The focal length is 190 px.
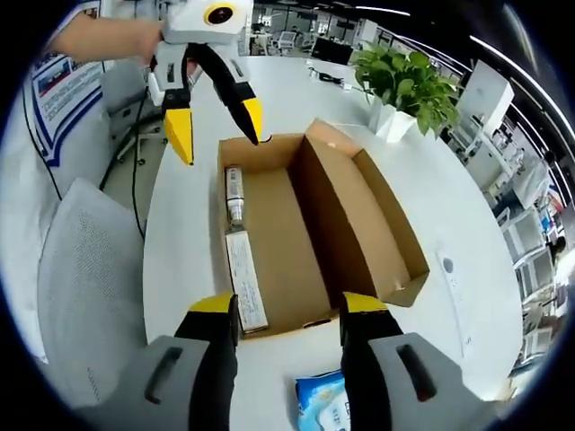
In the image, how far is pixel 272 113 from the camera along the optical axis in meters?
0.525

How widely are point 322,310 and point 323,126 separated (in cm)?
31.3

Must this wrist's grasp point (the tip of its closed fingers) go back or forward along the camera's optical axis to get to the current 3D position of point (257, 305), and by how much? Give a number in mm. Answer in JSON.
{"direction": "forward", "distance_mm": 57}

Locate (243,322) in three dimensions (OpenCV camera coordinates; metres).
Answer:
(-0.048, 0.116, 0.172)

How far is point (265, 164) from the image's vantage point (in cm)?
35.8

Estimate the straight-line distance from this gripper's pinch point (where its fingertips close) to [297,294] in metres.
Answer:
0.142

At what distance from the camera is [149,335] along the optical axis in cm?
18.1

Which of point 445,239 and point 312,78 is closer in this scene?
point 445,239

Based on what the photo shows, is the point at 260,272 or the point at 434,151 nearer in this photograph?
the point at 260,272

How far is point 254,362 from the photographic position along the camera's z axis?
195 millimetres

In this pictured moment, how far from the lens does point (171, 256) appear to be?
0.849ft

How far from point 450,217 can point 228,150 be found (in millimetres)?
586

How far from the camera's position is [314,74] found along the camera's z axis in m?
0.808

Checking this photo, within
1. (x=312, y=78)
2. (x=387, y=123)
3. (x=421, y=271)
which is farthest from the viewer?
(x=312, y=78)

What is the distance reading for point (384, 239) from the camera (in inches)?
10.93

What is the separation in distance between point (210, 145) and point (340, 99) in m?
0.580

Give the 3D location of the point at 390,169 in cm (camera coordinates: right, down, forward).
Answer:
(27.5, -11.8, 45.3)

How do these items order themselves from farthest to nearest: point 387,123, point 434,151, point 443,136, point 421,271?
1. point 443,136
2. point 434,151
3. point 387,123
4. point 421,271

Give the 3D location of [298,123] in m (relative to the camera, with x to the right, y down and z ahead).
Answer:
(0.028, -0.259, 0.507)

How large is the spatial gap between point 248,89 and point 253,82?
70.6 cm

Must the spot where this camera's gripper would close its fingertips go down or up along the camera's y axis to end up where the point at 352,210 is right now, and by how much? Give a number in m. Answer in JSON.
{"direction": "up", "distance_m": 0.058}

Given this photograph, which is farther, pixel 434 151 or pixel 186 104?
pixel 434 151

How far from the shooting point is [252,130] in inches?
6.85

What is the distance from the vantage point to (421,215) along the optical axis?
1.241 ft

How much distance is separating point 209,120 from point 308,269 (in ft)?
1.584

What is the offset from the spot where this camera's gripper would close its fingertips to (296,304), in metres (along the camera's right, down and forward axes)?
(0.000, 0.076, 0.119)

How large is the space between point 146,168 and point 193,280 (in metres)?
1.596
